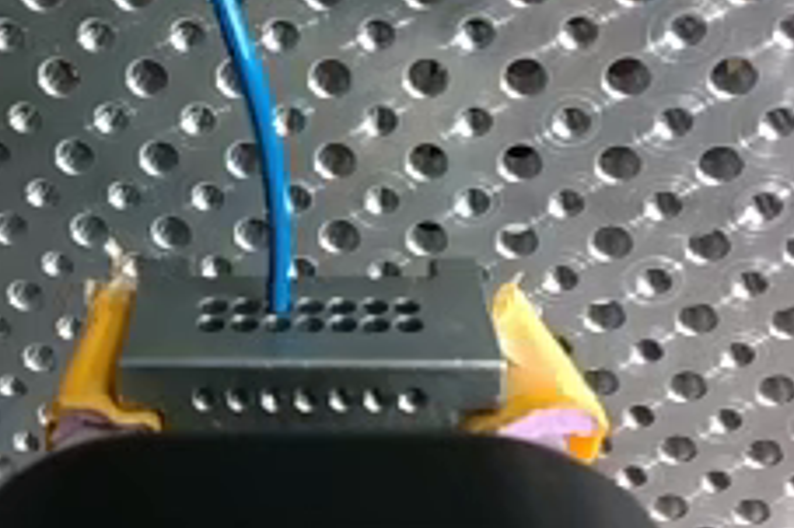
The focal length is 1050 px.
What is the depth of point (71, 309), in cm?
26.5
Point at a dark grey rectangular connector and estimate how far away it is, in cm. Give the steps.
Pixel: (379, 361)
Endpoints: (124, 346), (498, 346)
Apparent size = 498 − 124 = 374 px
Actual size ≈ 4.3 cm
Depth = focal length × actual size / apparent size = 1050 × 4.3 / 374 = 12.1 cm
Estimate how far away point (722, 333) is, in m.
0.24
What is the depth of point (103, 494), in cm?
8.4
